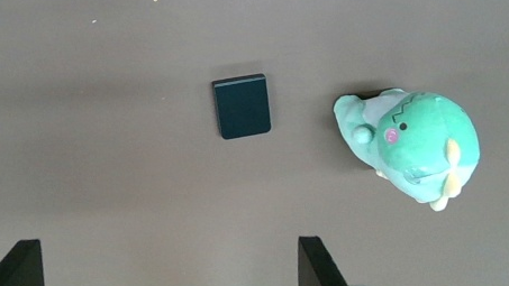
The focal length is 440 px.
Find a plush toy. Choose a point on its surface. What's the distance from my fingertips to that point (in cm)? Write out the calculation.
Where the fingertips would meet: pixel (170, 246), depth ~ 16.4 cm
Plush toy: pixel (417, 137), depth ~ 45.7 cm
Ahead = object depth - fingertip depth = 45.7 - 16.4 = 29.3 cm
Right of the fingertips ~ 24.1 cm
Down from the fingertips ~ -0.8 cm
Total distance = sqrt(ahead**2 + right**2 + down**2) = sqrt(29.3**2 + 24.1**2 + (-0.8)**2) = 37.9 cm
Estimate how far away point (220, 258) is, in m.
0.684
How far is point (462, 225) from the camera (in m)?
0.693
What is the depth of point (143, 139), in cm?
61.4
